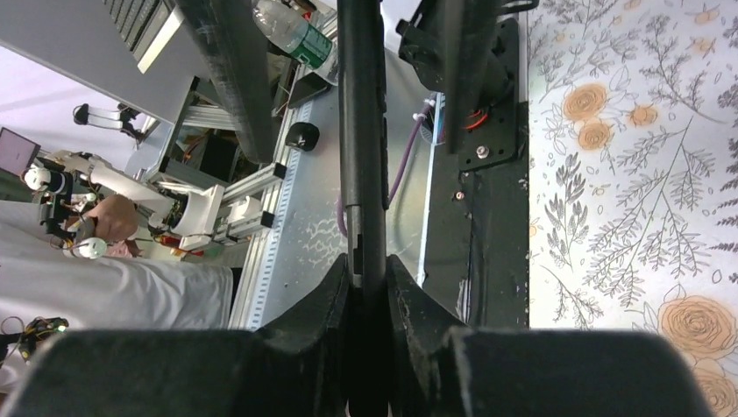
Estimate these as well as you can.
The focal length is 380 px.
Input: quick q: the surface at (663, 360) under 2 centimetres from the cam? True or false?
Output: false
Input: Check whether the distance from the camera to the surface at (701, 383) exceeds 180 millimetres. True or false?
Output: true
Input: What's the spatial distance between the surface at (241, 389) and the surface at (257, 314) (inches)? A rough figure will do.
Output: 27 inches or so.
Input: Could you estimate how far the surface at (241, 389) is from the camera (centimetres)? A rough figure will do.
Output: The depth is 3 centimetres.
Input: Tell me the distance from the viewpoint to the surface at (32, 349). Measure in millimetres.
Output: Roughly 649 millimetres from the viewpoint.
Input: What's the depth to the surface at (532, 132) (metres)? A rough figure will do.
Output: I'd estimate 0.40 metres.
